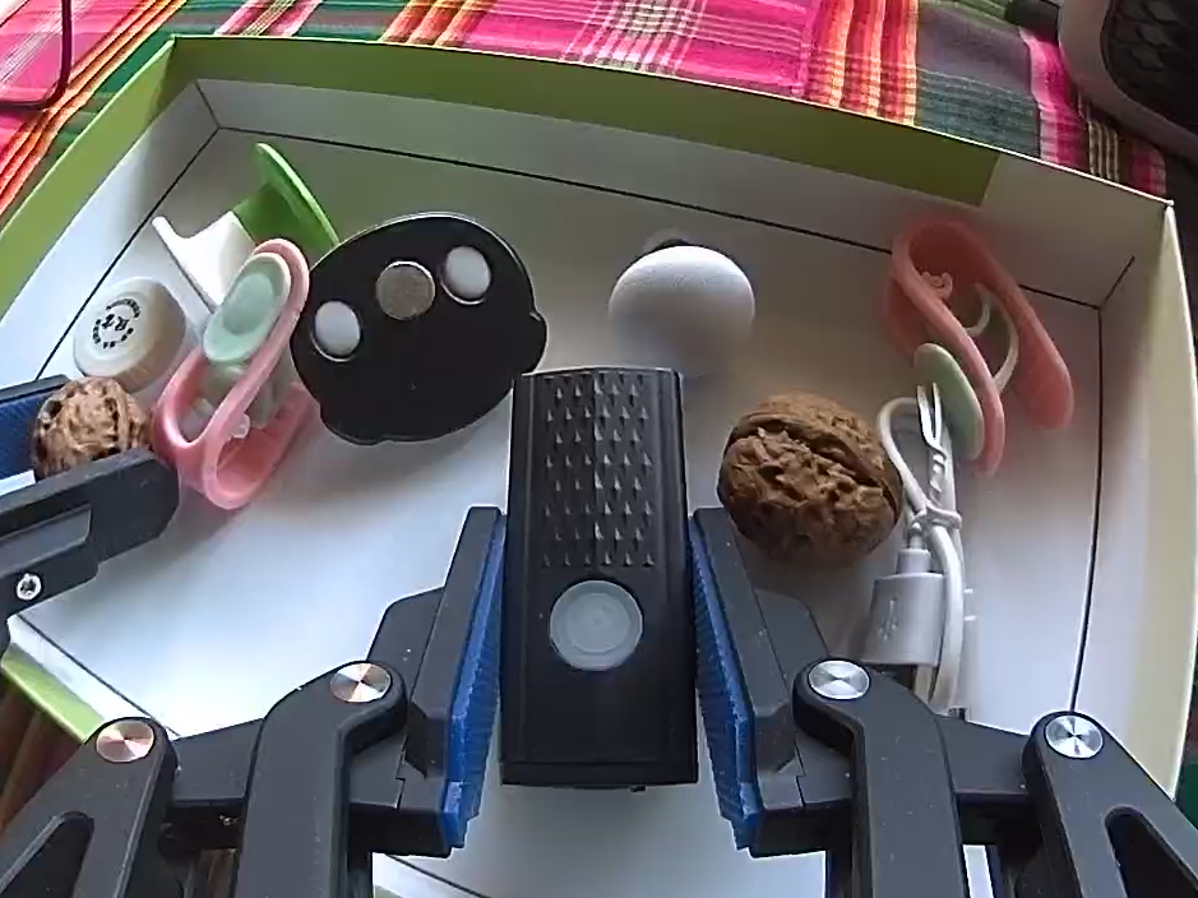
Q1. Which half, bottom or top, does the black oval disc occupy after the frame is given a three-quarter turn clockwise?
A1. Bottom.

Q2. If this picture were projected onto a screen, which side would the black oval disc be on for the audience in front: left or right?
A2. Left.

